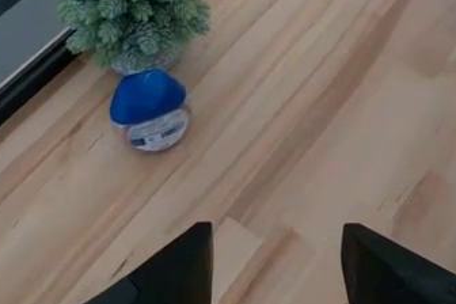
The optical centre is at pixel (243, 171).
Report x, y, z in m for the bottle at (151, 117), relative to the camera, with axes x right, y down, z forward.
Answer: -0.081, -0.048, 0.390
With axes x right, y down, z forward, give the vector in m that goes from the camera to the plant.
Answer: -0.097, -0.147, 0.389
